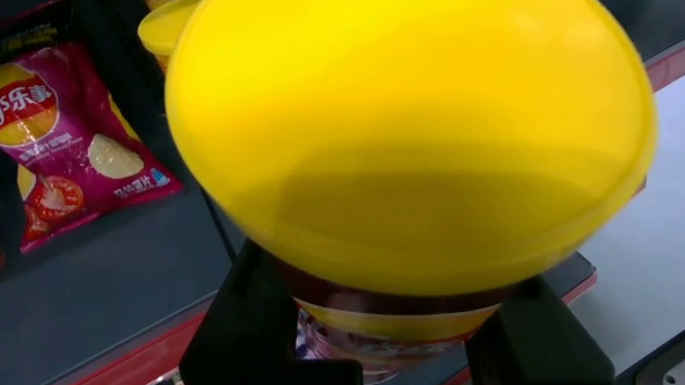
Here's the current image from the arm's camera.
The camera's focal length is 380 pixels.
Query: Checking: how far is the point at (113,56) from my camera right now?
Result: ~0.428 metres
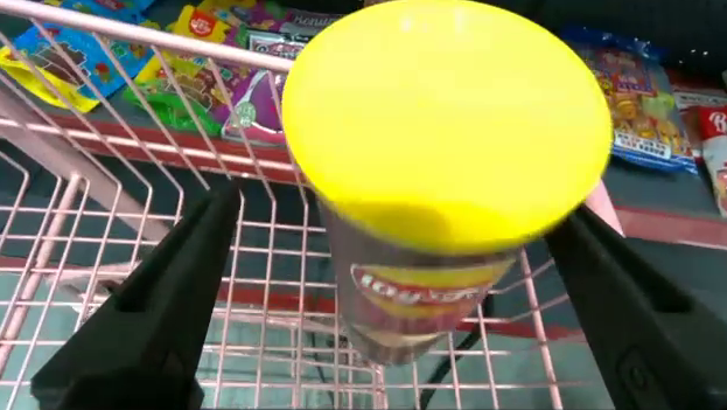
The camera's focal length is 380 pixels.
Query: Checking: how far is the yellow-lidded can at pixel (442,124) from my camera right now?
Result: ~0.080 metres
